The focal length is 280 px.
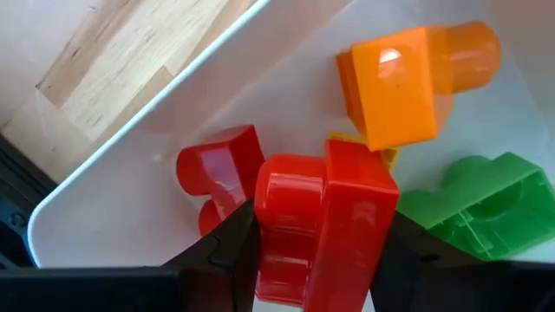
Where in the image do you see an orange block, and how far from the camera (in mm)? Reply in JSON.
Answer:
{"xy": [408, 79], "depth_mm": 74}

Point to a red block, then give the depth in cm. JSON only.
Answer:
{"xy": [323, 220], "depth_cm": 7.7}

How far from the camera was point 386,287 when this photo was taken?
0.257ft

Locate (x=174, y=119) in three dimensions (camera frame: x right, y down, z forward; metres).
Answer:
(-0.056, -0.021, 0.150)

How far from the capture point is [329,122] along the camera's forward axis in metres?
0.148

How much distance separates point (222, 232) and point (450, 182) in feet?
0.360

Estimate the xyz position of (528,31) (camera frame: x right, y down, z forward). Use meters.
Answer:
(0.110, -0.056, 0.123)

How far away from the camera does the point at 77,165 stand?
0.582 ft

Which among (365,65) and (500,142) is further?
(500,142)

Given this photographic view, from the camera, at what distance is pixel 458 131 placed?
0.454 ft

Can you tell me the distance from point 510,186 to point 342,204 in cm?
8.7

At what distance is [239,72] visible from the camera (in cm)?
14.3

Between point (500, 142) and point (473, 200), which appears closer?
point (473, 200)

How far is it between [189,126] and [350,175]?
10.8 cm

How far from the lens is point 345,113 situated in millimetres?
145

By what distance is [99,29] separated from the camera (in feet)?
0.480

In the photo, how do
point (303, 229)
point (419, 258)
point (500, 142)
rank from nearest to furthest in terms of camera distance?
1. point (419, 258)
2. point (303, 229)
3. point (500, 142)

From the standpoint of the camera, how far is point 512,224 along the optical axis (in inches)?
4.52

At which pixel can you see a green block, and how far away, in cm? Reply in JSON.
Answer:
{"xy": [477, 204], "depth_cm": 11.5}

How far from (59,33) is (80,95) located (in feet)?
0.109
